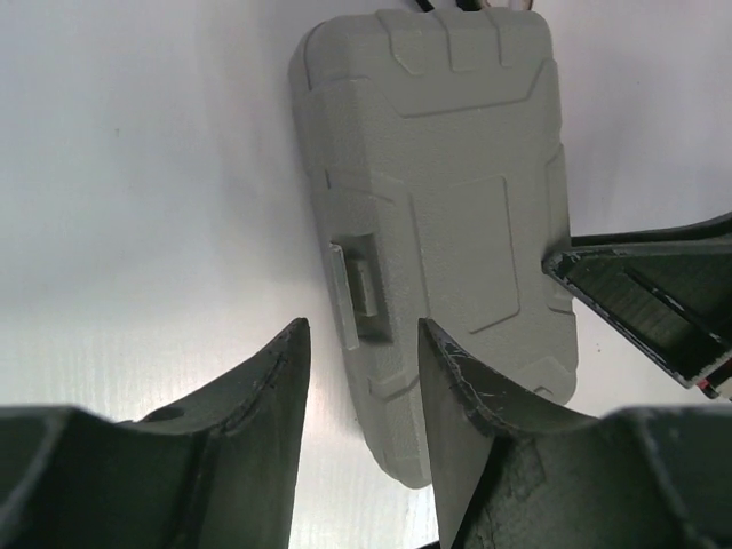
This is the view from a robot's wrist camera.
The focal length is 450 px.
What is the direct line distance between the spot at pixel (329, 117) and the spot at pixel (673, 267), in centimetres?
Approximately 16.4 cm.
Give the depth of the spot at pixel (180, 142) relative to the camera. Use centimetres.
The camera is 17.5 cm from the spot at pixel (180, 142).
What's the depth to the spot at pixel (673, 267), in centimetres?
The camera is 19.7 cm from the spot at pixel (673, 267).
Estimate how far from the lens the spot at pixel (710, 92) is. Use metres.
That's 0.345 m.
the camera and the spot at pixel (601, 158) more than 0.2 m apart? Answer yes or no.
Yes.
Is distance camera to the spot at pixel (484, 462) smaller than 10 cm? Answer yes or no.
Yes.
